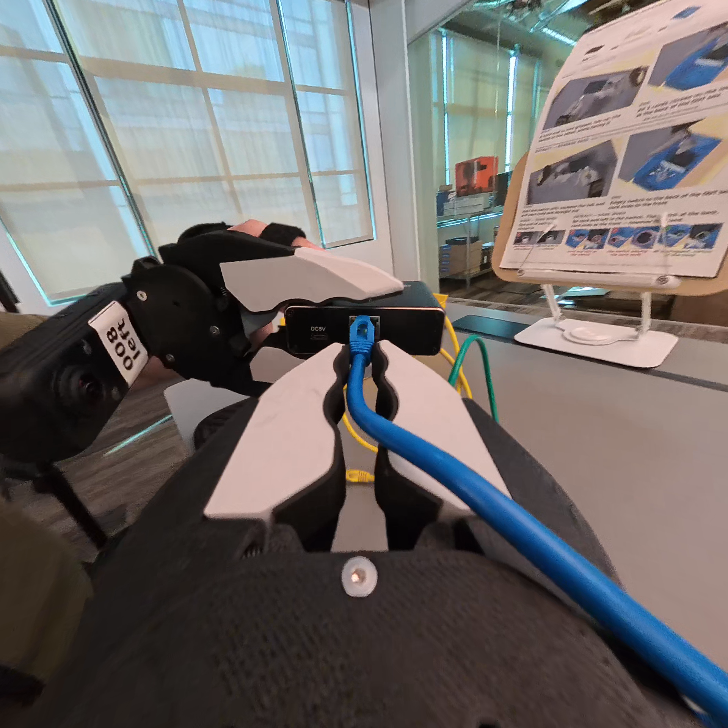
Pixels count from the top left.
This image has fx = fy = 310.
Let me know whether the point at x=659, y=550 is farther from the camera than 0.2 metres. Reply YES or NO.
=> YES
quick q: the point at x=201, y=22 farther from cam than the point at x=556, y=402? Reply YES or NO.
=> YES
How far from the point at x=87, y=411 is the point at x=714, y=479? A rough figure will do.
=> A straight line from the point at x=714, y=479 to the point at x=87, y=411 would be 0.49 metres long.
